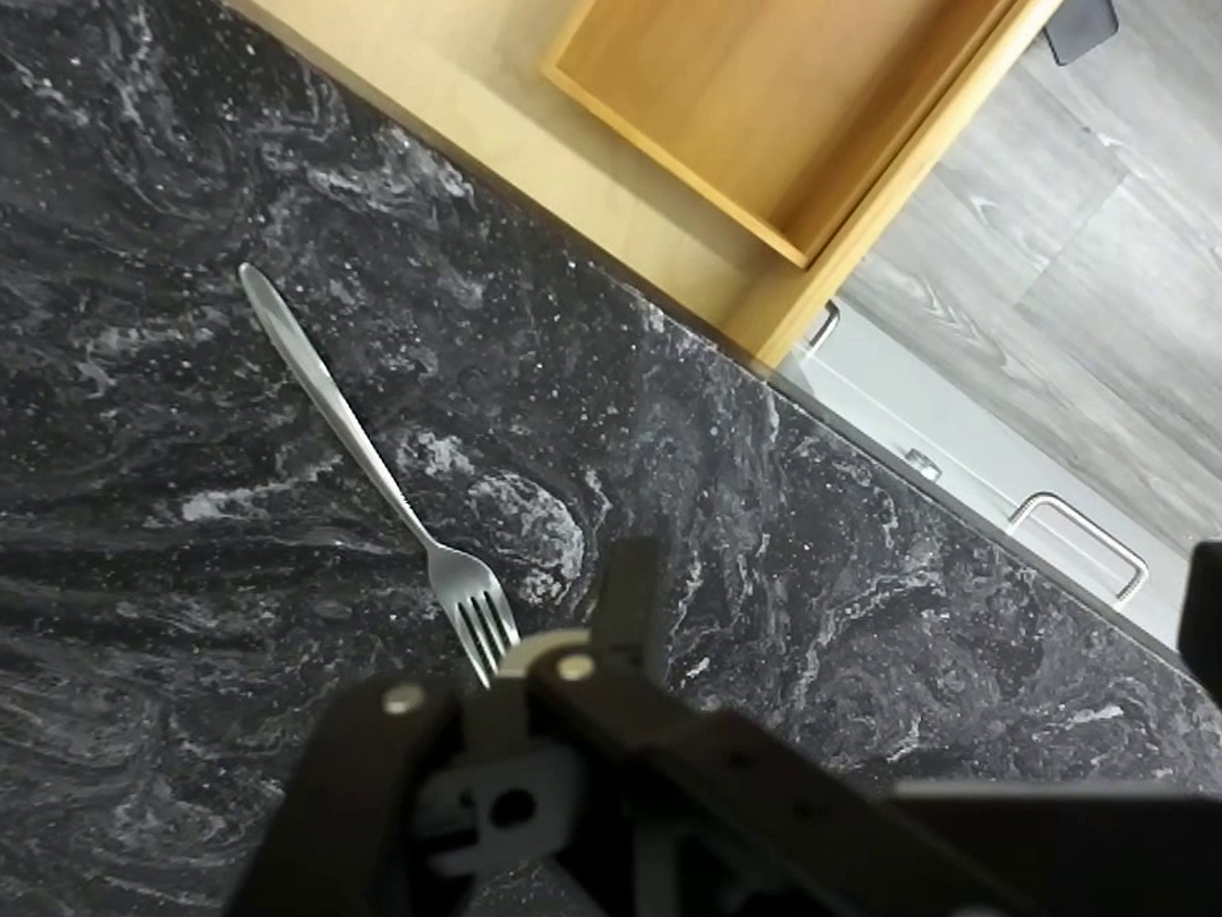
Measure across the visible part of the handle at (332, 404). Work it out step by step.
Actual size ≈ 12.6 cm
Endpoints: (242, 266), (424, 546)
Apparent size = √((424 − 242)² + (546 − 266)²) = 334 px
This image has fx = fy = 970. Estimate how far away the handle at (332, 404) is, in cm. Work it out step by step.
Depth = focal length × actual size / apparent size = 970 × 12.6 / 334 = 36.6 cm
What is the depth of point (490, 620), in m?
0.421
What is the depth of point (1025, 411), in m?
1.410
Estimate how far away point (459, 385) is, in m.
0.383
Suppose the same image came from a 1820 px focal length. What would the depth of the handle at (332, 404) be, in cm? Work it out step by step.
Depth = focal length × actual size / apparent size = 1820 × 12.6 / 334 = 68.7 cm
